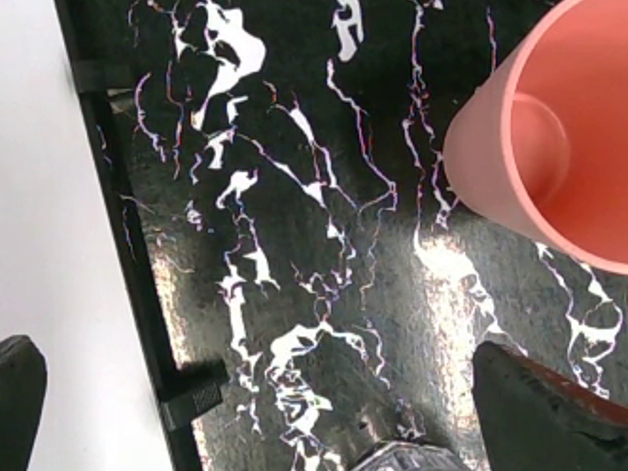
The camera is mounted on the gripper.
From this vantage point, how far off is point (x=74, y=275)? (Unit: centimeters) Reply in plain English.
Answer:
Point (x=74, y=275) appears at a camera distance of 29.2 cm.
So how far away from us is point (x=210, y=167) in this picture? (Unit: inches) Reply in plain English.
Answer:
Relative to the camera, point (x=210, y=167) sits at a depth of 13.3 in.
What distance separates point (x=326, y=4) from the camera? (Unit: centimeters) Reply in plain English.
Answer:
Point (x=326, y=4) sits 33.8 cm from the camera.
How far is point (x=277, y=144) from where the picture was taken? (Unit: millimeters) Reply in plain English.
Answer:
The z-distance from the camera to point (x=277, y=144) is 339 mm.
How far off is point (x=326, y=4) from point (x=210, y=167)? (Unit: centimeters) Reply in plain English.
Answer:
In the real scene, point (x=210, y=167) and point (x=326, y=4) are separated by 9.0 cm, point to point.
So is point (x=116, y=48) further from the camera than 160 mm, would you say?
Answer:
Yes
